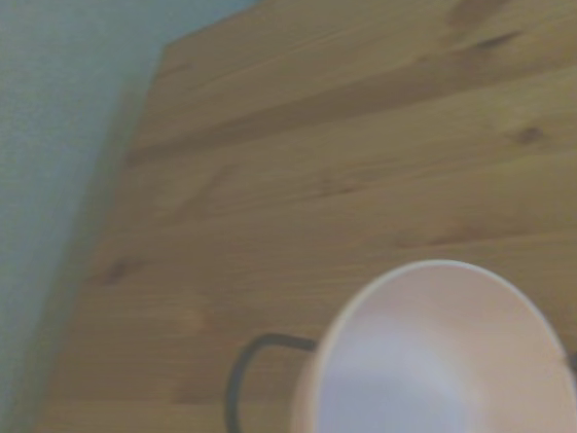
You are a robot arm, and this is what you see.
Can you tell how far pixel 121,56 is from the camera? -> 29.2 inches.
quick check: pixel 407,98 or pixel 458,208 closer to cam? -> Pixel 458,208.
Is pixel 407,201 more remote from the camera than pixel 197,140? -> No.
